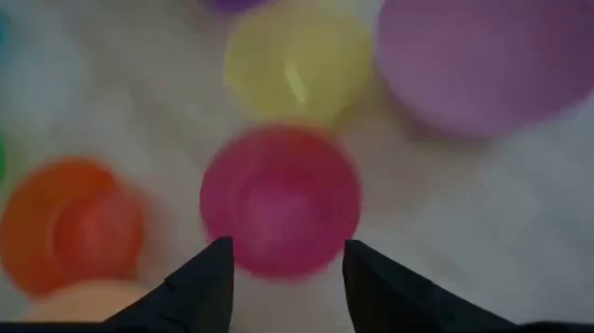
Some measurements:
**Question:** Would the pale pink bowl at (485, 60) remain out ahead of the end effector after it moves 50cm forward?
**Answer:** No.

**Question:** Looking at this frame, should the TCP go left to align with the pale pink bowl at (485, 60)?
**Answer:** No.

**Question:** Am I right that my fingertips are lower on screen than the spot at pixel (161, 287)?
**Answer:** No.

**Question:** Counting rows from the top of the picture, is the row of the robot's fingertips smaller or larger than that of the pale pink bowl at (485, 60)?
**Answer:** Larger.

